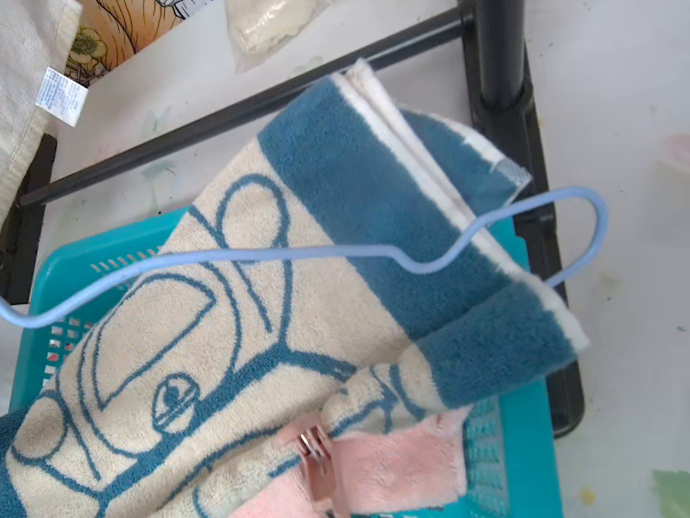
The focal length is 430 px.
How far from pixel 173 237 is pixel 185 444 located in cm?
12.2

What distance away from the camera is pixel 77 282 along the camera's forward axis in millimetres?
332

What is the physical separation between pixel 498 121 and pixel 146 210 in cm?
34.7

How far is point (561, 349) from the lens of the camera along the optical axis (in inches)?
6.99

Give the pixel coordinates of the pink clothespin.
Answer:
(320, 481)

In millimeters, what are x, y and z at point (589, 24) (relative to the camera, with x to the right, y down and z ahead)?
(159, -145, 358)

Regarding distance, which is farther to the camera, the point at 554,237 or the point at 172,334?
the point at 554,237

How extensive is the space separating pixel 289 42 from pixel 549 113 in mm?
253

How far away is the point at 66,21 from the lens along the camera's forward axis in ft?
1.214

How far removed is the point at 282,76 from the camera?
17.61 inches

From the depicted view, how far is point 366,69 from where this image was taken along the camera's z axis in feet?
0.759

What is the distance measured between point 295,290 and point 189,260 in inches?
2.73

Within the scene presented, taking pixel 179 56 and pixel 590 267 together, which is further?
pixel 179 56

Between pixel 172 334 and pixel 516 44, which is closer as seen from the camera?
pixel 172 334

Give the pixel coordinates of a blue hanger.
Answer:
[248, 255]

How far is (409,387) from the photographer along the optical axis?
0.188 m

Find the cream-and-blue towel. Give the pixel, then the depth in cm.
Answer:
[182, 343], 24.5 cm

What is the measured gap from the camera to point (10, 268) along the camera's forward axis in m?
0.463

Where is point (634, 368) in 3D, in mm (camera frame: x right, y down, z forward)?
(155, 59, 272)

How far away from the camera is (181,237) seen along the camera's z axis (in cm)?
26.3
